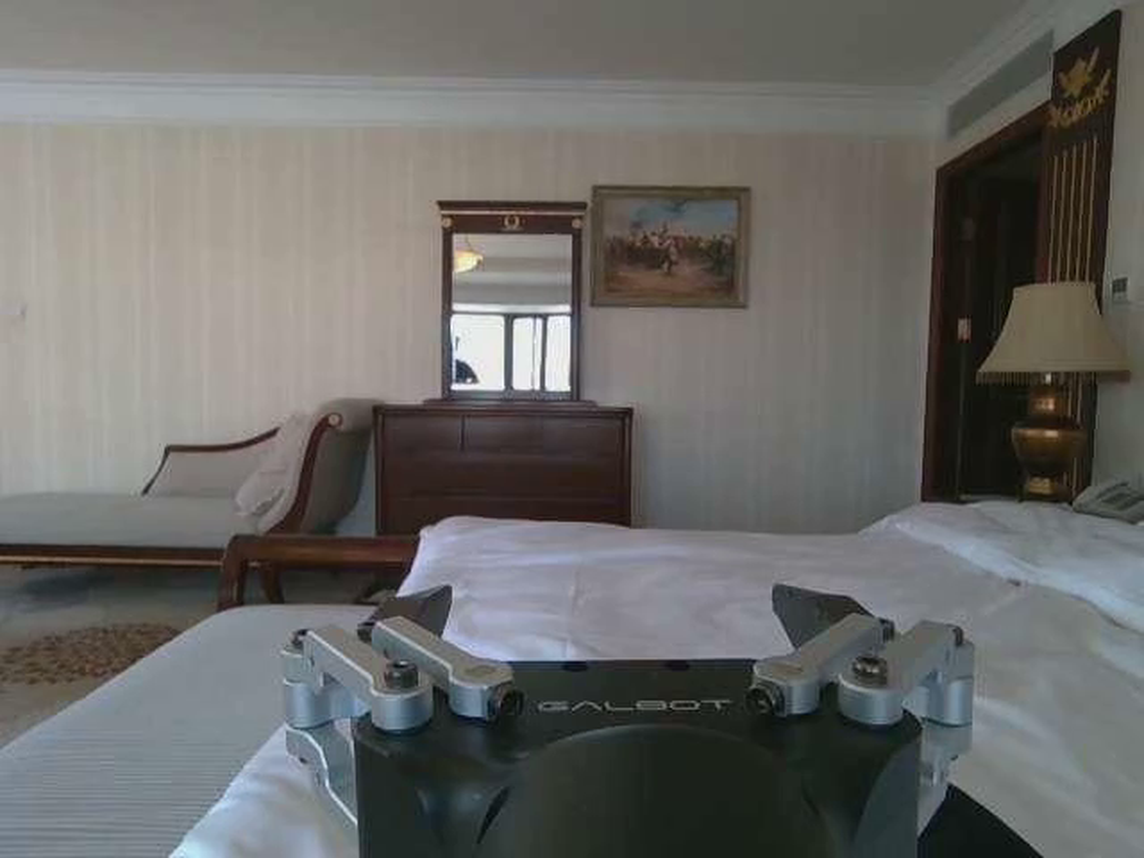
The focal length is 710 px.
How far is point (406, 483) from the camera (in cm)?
313.5
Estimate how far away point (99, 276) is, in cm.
353.7
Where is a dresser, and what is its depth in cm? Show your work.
Location: (497, 460)
Opposite edges: (377, 469), (630, 463)
Apparent size = √((630 - 377)² + (469 - 463)²) = 253 px
Actual size ≈ 113.1 cm
Distance from the camera = focal length × actual size / apparent size = 710 × 113.1 / 253 = 317.4 cm
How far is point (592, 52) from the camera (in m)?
3.18
